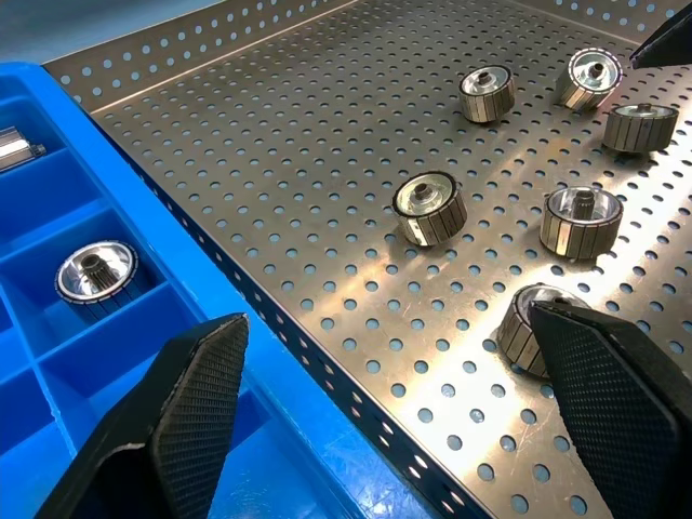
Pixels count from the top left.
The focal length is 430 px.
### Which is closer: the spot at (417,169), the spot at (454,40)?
The spot at (417,169), it seems.

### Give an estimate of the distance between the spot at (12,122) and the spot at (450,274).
The distance is about 25.8 cm.

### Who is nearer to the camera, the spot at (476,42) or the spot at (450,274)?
the spot at (450,274)

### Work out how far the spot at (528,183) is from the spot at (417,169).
Somewhere around 7.1 cm.

